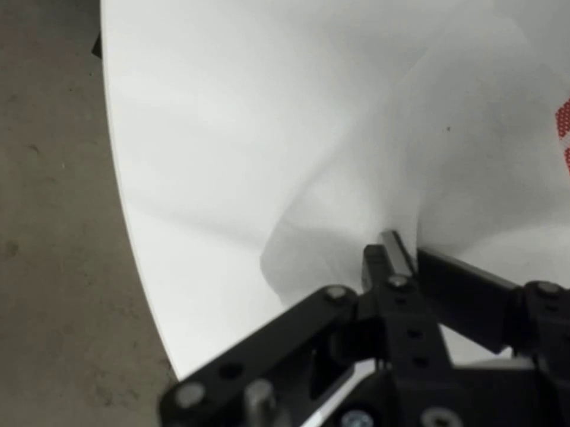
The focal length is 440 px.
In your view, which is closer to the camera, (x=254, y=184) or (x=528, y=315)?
(x=528, y=315)

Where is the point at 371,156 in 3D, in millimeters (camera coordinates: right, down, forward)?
(36, -24, 178)

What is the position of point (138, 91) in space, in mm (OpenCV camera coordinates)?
(-66, -56, 206)

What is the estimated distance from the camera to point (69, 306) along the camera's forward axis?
3.596 ft

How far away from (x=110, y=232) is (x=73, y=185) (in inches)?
5.20

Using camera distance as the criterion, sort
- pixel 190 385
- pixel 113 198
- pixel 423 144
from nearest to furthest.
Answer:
pixel 190 385, pixel 423 144, pixel 113 198

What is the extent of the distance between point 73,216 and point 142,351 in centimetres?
36.4

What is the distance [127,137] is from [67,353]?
43.05 inches

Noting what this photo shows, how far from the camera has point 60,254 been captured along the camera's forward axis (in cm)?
106.7

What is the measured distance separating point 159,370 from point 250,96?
1.052 metres

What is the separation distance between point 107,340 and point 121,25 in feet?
3.447

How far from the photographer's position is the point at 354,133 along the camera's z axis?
195mm

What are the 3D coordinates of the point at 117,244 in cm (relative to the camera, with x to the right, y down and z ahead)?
(-38.3, 7.1, 104.1)

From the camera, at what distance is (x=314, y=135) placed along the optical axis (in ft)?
0.660

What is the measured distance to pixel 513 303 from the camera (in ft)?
0.385

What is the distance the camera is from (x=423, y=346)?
8.9 centimetres

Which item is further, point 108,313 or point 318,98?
point 108,313

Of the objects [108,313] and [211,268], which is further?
[108,313]

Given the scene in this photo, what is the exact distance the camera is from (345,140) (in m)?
0.197

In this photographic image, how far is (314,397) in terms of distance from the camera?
110 millimetres

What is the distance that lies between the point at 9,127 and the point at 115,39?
0.972 meters

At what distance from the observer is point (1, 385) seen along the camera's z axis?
1.174 metres

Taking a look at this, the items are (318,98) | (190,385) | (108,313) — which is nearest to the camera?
(190,385)
